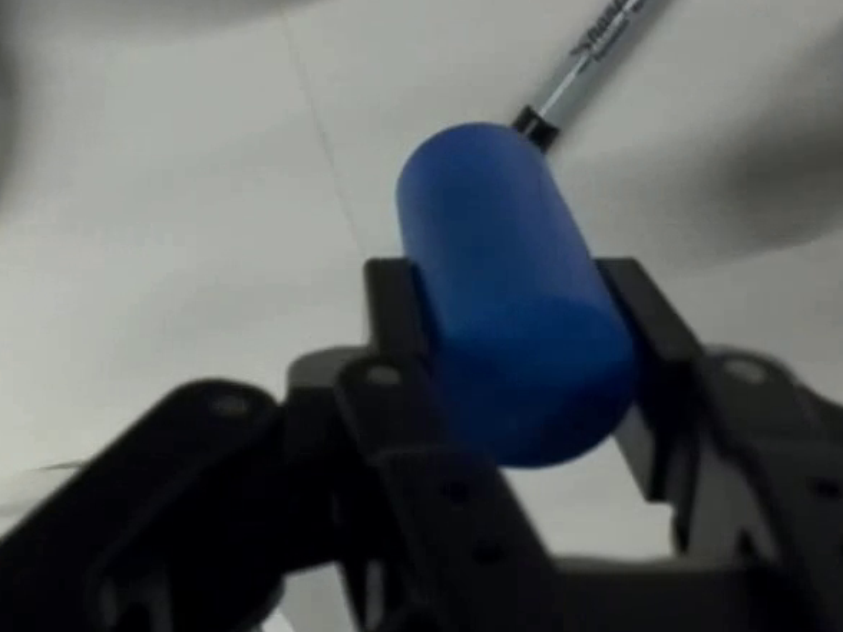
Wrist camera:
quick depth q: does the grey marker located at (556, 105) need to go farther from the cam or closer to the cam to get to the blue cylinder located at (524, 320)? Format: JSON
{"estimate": "closer"}
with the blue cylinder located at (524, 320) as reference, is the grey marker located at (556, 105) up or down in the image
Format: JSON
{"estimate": "up"}
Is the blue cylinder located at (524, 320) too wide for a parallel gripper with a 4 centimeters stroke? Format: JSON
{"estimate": false}
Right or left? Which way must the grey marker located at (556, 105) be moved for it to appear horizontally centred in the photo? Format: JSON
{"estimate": "left"}
